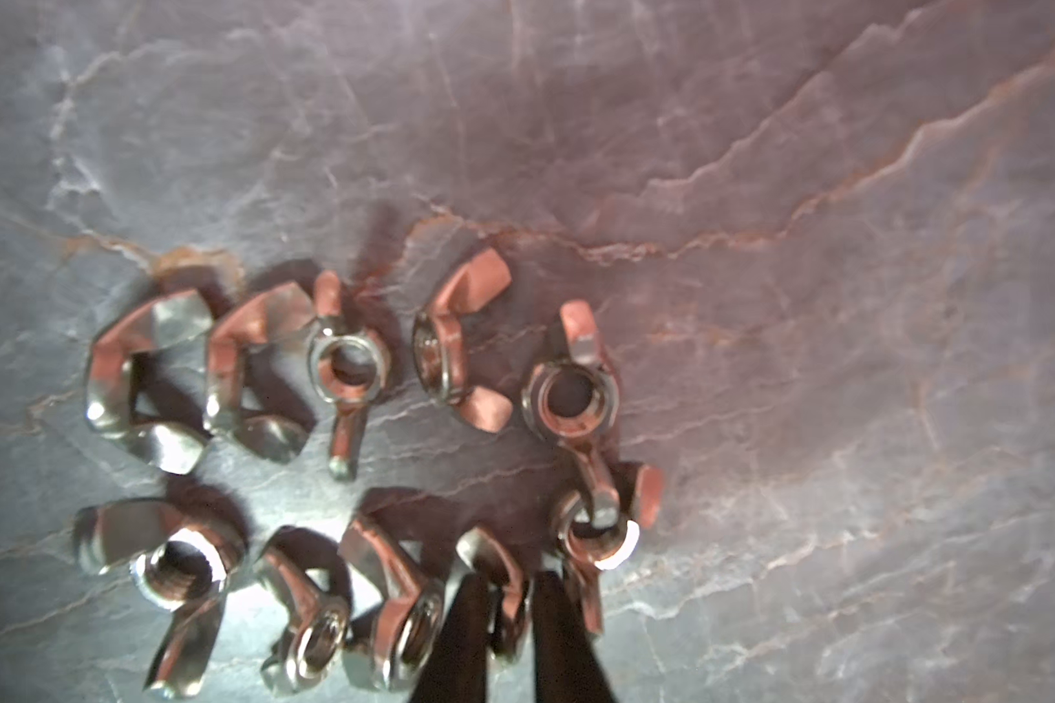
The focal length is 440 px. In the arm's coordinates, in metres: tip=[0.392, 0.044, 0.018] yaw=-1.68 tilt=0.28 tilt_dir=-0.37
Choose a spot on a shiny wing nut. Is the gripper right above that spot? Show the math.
Shiny wing nut: pixel (483, 554)
Where the gripper would land: (507, 601)
Gap right in the image: about -0.005 m
Gap up in the image: about 0.010 m
Image right, in the arm's axes = (cos(yaw), sin(yaw)) = (cos(-1.68), sin(-1.68)) = (-0.109, -0.994)
Image up, in the arm's axes = (-sin(yaw), cos(yaw)) = (0.994, -0.109)
Move = gap right * image right + gap up * image up = -0.005 * (-0.109, -0.994) + 0.010 * (0.994, -0.109) = (0.010, 0.004) m
New position = tip + move = (0.392, 0.044) + (0.010, 0.004) = (0.402, 0.048) m
Length of the move = sqrt(0.010^2 + 0.004^2) = 0.011 m
Lined up (within 0.02 m)? 0.011 < 0.02, so yes
